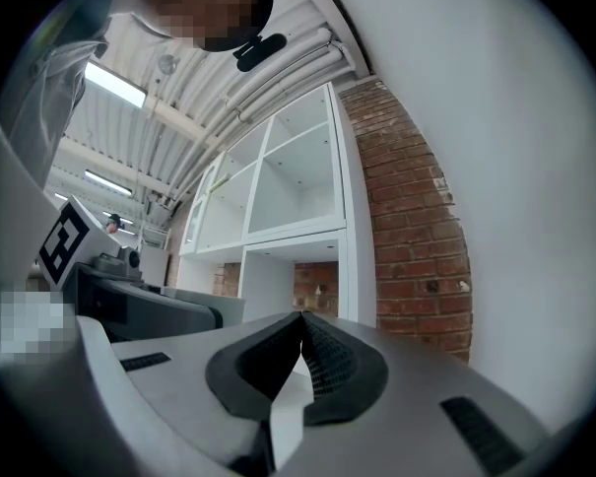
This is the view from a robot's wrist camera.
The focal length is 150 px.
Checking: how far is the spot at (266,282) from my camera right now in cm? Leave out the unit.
42.6
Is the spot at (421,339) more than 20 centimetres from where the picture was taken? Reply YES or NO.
YES
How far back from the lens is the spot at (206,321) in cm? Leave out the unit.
8.5
